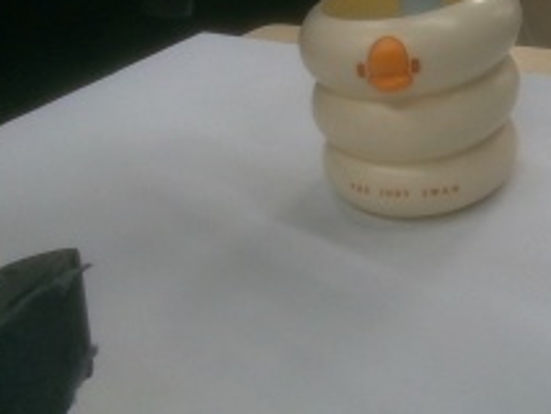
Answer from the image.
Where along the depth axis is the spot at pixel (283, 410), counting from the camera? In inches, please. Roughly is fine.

8

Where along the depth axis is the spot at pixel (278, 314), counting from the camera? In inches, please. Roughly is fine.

10

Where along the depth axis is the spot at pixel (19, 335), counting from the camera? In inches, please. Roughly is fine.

3

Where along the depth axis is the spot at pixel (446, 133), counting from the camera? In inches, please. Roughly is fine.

10

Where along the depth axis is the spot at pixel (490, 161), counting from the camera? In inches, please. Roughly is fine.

10

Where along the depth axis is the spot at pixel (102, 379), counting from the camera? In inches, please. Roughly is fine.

9

